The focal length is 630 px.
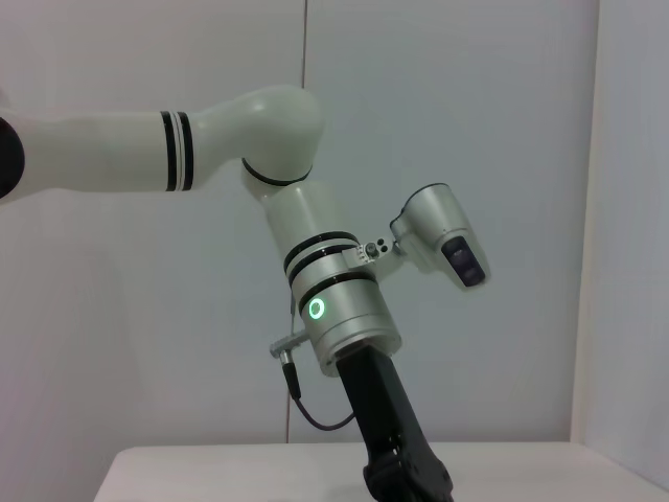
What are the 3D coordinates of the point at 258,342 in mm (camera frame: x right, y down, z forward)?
(-90, 98, 689)

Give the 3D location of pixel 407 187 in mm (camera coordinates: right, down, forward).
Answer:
(73, -72, 703)

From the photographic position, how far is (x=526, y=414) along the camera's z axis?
75.2 centimetres

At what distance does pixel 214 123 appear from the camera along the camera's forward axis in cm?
40.1

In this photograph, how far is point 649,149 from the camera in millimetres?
662

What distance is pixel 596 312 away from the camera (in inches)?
28.68

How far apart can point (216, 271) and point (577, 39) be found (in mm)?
482

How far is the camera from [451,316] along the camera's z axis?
72.6 centimetres

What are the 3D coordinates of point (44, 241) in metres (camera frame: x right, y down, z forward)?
(-0.298, -0.012, 0.642)

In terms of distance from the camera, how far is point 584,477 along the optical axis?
0.646 m

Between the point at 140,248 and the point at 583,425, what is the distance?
534mm

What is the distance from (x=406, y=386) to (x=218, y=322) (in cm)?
22.4

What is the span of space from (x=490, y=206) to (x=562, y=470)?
29.1 cm

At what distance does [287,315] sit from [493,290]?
0.787ft

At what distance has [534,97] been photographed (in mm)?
723

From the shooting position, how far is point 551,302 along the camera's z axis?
2.454ft

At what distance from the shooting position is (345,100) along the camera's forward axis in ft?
2.229

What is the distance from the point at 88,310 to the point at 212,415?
17.1 cm
